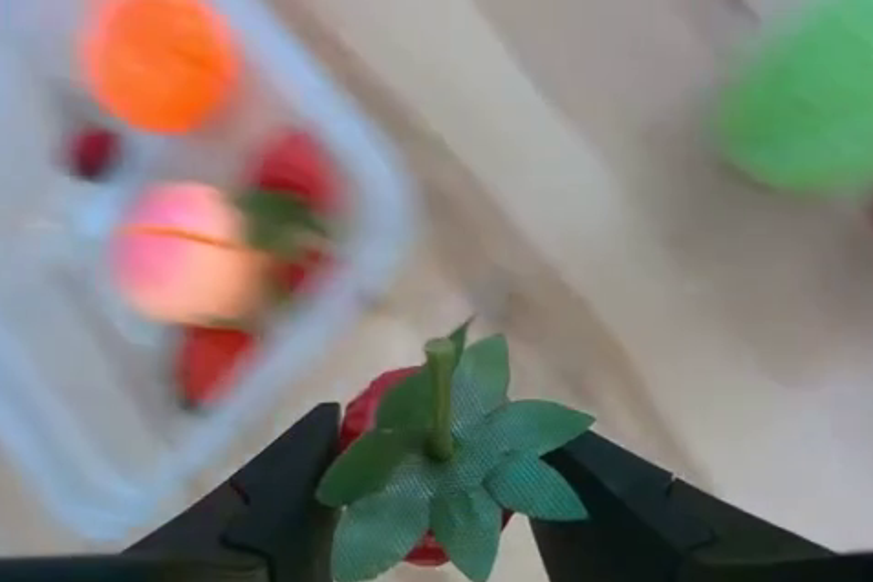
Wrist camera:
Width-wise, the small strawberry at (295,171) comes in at 3.1 centimeters.
